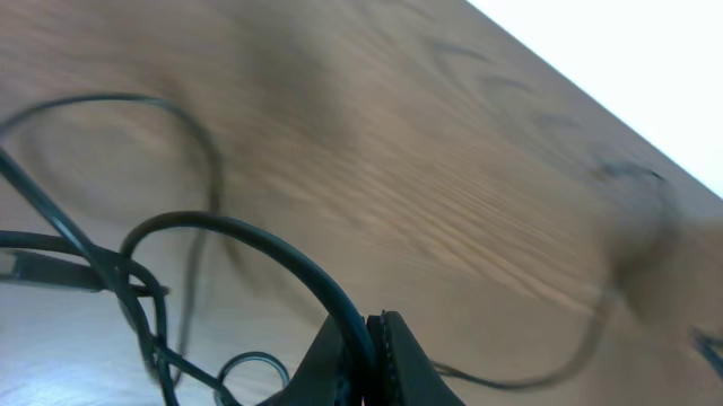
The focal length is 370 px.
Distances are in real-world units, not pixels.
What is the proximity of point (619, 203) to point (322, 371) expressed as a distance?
2.232 feet

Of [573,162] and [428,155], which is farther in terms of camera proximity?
[573,162]

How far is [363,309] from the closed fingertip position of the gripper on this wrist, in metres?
0.277

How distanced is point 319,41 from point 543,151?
34.8 cm

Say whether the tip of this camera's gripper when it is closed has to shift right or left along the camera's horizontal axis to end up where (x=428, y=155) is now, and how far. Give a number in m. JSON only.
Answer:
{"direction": "right", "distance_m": 0.075}

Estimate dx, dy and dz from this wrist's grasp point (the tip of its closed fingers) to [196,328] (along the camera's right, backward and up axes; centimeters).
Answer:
(-13.5, -19.8, -6.7)

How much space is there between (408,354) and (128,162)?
0.300 metres

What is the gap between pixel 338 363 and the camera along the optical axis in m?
0.064

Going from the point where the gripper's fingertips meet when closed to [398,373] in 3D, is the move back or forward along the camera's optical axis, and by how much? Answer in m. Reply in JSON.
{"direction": "back", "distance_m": 0.035}

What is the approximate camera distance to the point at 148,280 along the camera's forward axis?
28.3cm

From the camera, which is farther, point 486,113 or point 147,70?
point 486,113

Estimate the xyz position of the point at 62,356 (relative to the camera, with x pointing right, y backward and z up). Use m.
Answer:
(-0.211, -0.253, -0.107)

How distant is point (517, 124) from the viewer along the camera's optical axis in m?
0.505

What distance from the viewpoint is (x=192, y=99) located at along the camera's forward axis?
0.315 metres

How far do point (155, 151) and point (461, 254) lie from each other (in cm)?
32.9

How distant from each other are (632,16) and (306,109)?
430 mm

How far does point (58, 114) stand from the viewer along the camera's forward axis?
0.270 meters

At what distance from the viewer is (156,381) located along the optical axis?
276 mm

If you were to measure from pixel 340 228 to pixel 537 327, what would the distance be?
30.0cm

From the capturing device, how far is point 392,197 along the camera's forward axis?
0.395m

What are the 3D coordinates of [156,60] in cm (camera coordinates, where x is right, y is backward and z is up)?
(-17.5, -30.6, 12.1)

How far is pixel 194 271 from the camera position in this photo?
298 mm

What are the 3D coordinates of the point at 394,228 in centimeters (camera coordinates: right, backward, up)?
(3.2, -39.2, -2.6)

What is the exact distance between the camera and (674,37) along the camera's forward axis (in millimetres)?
468

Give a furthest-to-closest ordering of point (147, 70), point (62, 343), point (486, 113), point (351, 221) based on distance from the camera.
point (486, 113), point (351, 221), point (147, 70), point (62, 343)

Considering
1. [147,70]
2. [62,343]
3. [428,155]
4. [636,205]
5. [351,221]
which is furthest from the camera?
[636,205]
